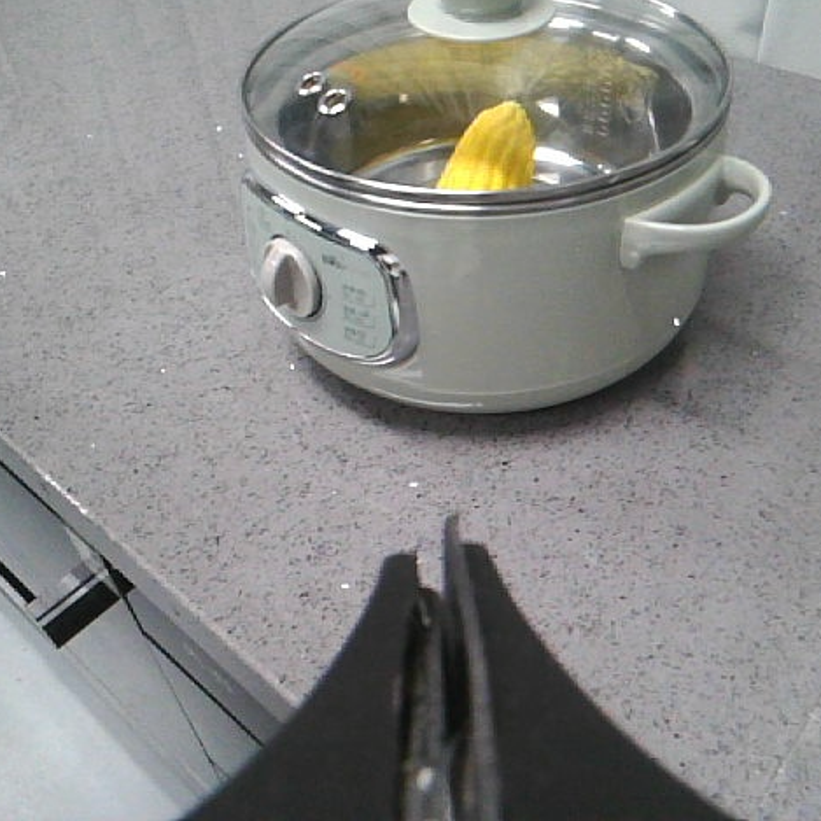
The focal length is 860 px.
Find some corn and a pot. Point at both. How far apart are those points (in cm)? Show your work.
Corn: at (491, 160), depth: about 46.1 cm
Pot: at (522, 294), depth: about 36.7 cm
Difference in the image plane: about 8.1 cm
Depth difference = 46.1 - 36.7 = 9.4 cm
Straight-line distance = sqrt(difference in the image plane^2 + depth difference^2) = sqrt(8.1^2 + 9.4^2) = 12.4 cm
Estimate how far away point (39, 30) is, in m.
0.857
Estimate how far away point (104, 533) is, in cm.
41.0
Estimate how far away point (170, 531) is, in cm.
40.4
